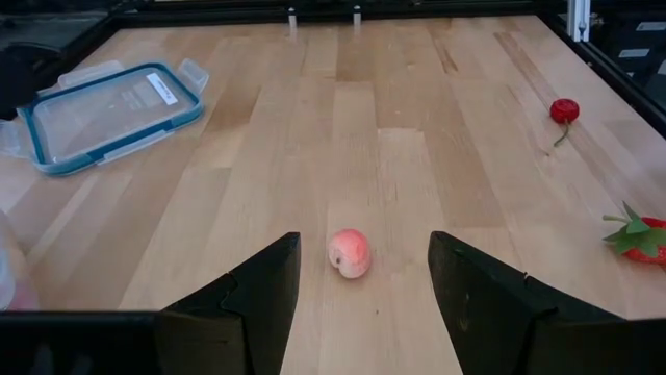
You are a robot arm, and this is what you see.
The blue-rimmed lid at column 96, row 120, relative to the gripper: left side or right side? left
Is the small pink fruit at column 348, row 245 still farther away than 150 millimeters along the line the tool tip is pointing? no
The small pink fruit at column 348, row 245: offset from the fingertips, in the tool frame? 0.3 centimeters to the left, 5.6 centimeters down, 10.4 centimeters forward
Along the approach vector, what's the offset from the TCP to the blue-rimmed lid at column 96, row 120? 28.4 centimeters
